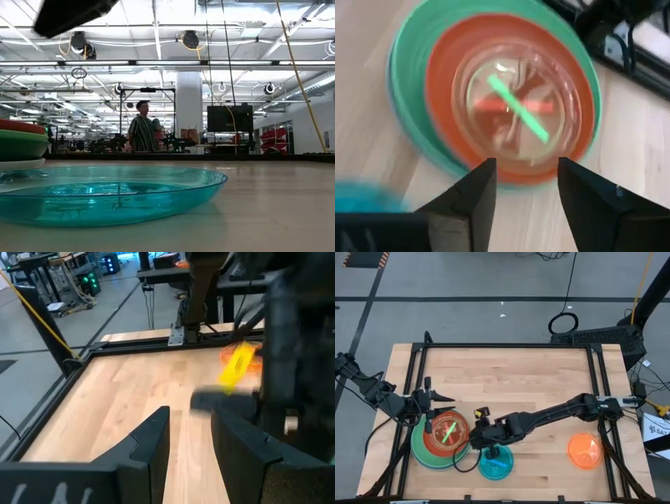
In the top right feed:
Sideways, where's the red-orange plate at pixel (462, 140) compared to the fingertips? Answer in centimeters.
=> 5 cm to the left
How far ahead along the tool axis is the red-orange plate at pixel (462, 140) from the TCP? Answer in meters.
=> 0.09 m
